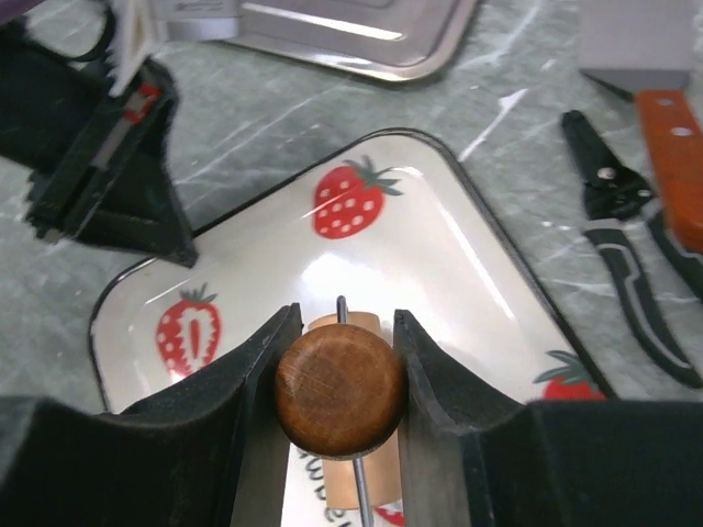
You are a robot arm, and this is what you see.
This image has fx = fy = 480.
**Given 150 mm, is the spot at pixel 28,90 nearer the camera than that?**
No

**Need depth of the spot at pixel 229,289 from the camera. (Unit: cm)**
31.8 cm

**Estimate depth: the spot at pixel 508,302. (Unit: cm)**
27.6 cm

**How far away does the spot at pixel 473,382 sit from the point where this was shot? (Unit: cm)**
8.7 cm

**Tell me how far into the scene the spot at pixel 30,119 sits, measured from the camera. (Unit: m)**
0.216 m

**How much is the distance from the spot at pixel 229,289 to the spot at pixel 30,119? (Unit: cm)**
14.6 cm

